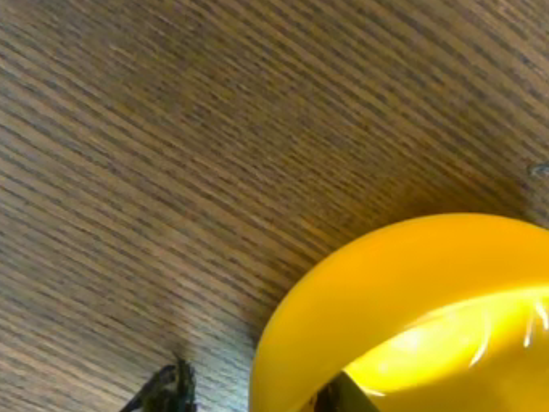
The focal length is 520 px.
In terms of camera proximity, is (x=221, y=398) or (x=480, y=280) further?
(x=221, y=398)

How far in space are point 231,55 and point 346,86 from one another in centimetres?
2.0

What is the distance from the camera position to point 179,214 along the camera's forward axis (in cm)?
9.0

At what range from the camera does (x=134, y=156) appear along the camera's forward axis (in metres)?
0.086

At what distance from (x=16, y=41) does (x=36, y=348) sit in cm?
5.4

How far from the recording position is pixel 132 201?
88 mm

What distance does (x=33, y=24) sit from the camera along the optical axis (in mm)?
79

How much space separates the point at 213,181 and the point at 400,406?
2.20 inches

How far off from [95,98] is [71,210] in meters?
0.019

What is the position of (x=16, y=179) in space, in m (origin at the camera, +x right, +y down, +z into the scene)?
(-0.043, -0.004, 0.086)

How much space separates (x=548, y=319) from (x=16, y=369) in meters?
0.097

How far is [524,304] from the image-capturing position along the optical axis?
0.093 meters

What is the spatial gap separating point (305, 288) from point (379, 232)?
0.64 inches

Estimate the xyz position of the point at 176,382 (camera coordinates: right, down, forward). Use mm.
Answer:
(-16, 29, 85)

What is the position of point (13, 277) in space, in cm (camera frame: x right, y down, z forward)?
(-4.6, 1.3, 9.0)

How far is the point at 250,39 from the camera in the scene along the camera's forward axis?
8.3 centimetres

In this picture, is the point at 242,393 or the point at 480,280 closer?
the point at 480,280

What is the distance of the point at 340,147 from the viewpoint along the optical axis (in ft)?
0.293

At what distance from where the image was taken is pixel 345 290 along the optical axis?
80mm

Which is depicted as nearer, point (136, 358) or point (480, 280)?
point (480, 280)

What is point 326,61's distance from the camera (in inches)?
3.35
